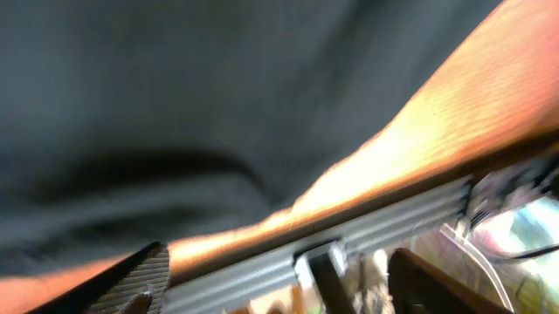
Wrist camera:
### What's the extra depth of the spot at (297, 290) beyond the spot at (129, 235)?
7.2 centimetres

### What's the extra depth of the spot at (373, 42) beyond the spot at (204, 44)?
2.5 centimetres

### What's the extra depth of the spot at (199, 156) beyond the spot at (130, 104)?
3.1 centimetres

### I want to know how far the spot at (366, 97) is from the camera.
20.2 centimetres

### distance the spot at (130, 104) and the spot at (204, 44)
5.5 centimetres

